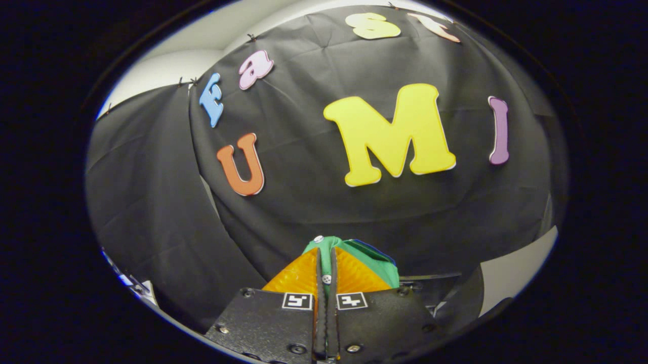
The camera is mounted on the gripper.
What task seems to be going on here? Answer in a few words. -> Handling letters on black cloth
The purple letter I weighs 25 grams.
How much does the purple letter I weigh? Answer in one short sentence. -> The purple letter I weighs 25 grams.
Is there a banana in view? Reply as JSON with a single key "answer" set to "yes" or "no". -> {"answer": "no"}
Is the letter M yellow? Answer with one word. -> Yes
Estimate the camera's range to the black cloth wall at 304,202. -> About 62 cm.
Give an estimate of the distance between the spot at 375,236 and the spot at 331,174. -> About 32 cm.
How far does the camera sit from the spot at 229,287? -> About 61 cm.
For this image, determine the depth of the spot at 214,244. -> About 66 cm.
